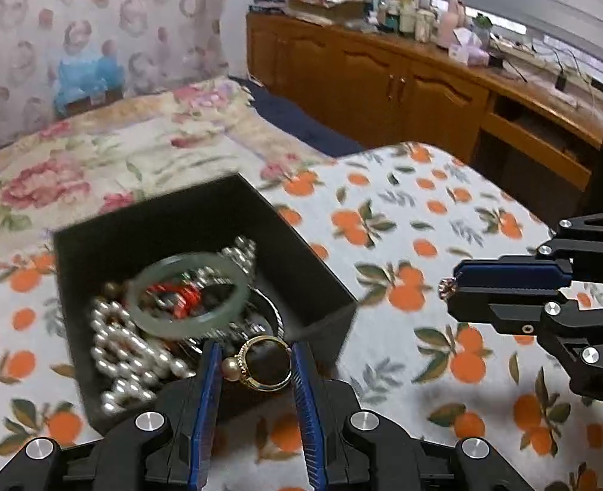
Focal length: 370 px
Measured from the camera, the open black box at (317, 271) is 19 centimeters away.
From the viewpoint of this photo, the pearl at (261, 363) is 13 centimeters away.
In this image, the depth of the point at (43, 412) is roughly 15 centimeters.
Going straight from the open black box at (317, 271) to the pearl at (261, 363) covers 7 centimeters.
